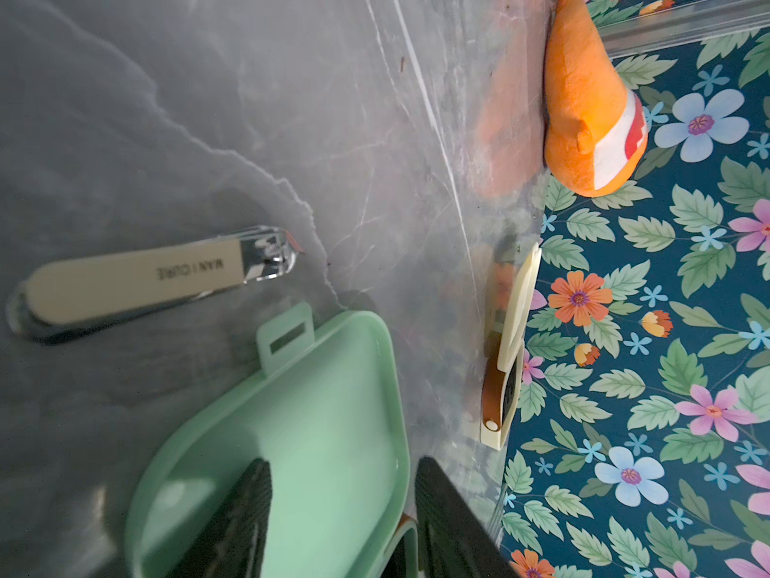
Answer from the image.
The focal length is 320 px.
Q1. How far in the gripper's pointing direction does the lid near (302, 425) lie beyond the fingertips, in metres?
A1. 0.020 metres

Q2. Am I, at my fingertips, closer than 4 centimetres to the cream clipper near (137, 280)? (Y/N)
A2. N

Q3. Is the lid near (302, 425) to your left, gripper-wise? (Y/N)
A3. Y

